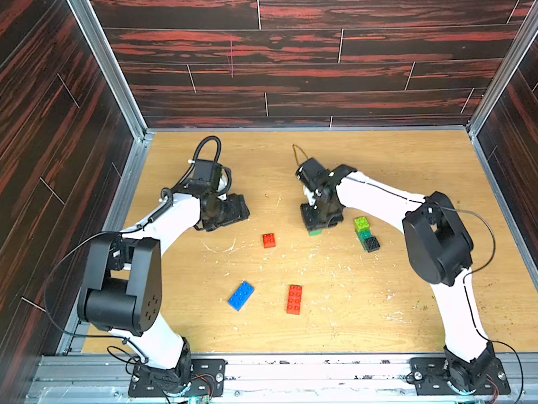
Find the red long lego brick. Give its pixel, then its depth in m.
(293, 306), 0.834 m
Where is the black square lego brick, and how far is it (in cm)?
(371, 244), 91.6 cm
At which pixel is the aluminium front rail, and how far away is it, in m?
(70, 385), 0.747 m
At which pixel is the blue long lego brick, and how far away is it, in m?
(244, 292), 0.852 m
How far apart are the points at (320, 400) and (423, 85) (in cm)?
90.3
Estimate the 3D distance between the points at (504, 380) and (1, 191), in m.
1.09
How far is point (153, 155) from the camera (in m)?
1.17
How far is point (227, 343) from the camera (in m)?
0.80
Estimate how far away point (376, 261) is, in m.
0.92
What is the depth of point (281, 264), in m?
0.92
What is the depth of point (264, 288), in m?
0.88
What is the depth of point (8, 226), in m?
0.69
